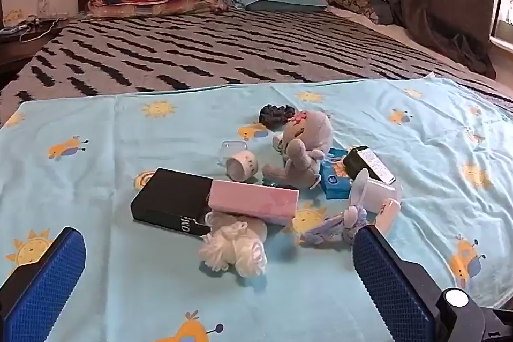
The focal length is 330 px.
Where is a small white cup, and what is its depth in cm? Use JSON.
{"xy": [240, 164], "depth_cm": 38.1}
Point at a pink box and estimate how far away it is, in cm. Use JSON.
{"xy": [252, 200], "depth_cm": 27.0}
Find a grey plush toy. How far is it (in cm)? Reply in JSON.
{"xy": [301, 144], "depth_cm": 34.0}
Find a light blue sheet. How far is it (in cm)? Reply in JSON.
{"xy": [125, 306], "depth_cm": 23.6}
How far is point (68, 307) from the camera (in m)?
0.228
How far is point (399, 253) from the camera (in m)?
0.277
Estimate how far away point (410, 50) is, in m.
1.106
